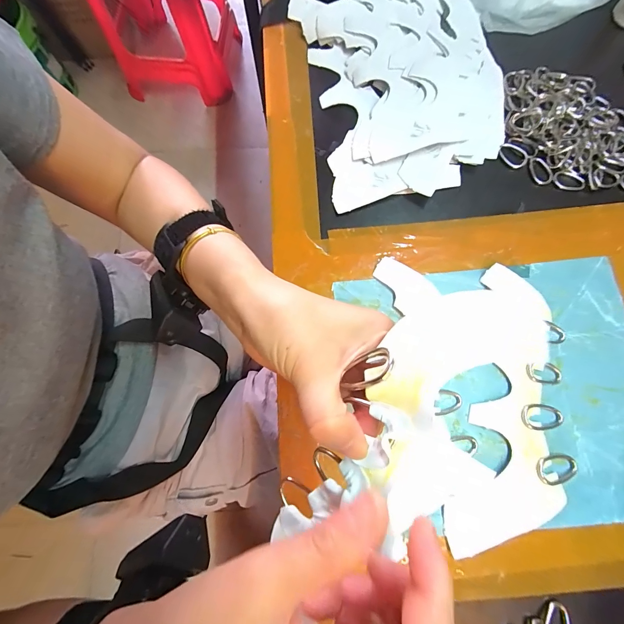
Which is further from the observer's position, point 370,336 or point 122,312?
point 122,312

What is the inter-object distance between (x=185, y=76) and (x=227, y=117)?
179 millimetres

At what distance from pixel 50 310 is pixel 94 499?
256 mm

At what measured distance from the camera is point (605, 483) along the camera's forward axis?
0.24 meters

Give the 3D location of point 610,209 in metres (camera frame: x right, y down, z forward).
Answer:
(0.280, -0.096, 0.301)

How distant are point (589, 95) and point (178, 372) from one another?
0.52 metres

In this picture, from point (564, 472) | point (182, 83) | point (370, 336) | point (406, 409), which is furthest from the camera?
point (182, 83)

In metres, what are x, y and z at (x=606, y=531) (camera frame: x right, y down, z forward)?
(0.218, 0.162, 0.236)

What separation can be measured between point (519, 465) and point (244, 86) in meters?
1.43

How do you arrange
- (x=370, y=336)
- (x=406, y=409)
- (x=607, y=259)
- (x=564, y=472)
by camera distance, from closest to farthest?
(x=406, y=409), (x=370, y=336), (x=564, y=472), (x=607, y=259)

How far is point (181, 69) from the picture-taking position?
1.08m

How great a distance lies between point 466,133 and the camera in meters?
0.30

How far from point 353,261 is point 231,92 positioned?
1.24m

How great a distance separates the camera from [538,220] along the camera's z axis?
0.975ft

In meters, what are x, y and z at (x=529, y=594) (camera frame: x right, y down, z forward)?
(0.156, 0.203, 0.230)

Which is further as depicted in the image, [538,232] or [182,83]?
[182,83]

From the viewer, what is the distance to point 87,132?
0.23m

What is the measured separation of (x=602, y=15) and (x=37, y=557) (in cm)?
98.7

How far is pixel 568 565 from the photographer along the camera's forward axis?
0.764 feet

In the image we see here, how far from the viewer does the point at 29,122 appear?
7.43 inches

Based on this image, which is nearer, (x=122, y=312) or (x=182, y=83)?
(x=122, y=312)

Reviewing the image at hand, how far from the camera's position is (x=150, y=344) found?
1.141ft

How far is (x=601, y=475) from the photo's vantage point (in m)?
0.25
